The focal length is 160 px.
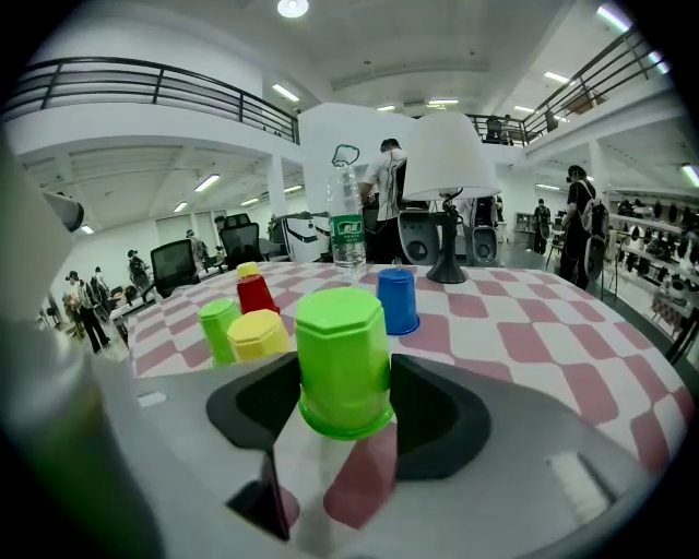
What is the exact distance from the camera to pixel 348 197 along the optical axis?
1.173ft

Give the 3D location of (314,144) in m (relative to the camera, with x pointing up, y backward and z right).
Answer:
(2.671, -2.853, -0.673)

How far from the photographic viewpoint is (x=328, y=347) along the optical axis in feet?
0.23

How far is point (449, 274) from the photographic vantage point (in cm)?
32.8

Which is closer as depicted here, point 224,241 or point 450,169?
point 450,169

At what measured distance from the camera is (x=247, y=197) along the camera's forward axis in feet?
15.55

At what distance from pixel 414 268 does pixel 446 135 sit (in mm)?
326

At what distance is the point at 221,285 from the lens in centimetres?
45.5

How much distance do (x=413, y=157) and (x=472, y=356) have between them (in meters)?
0.35

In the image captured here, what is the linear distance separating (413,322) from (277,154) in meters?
3.50

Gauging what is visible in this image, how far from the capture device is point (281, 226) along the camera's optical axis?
2.37 meters

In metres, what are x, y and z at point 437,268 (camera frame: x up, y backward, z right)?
(0.014, -0.351, 0.208)

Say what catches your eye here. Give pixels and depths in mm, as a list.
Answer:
- green cup [342, 359]: 71 mm

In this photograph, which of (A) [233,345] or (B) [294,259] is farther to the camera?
(B) [294,259]

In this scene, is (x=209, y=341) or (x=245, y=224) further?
(x=245, y=224)

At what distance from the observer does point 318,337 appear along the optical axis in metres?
0.07

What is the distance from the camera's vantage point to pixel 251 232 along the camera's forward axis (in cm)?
181.6

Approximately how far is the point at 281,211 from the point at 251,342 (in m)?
3.14
